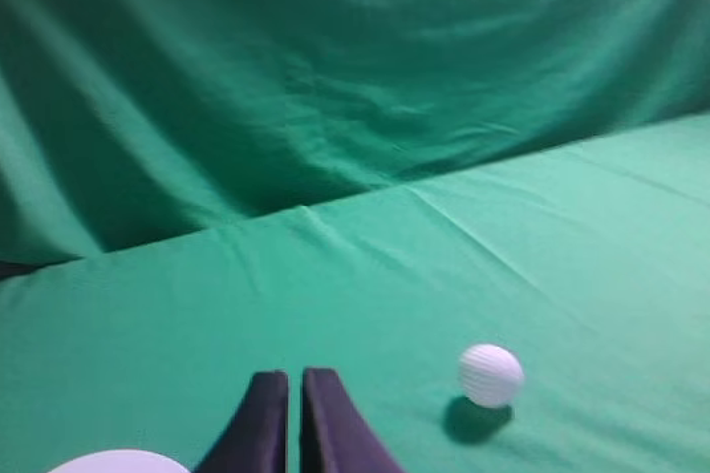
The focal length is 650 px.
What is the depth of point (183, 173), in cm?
76.6
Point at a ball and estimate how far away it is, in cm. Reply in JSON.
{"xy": [490, 370], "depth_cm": 41.4}
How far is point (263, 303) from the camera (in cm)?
60.0
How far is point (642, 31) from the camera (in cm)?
83.4
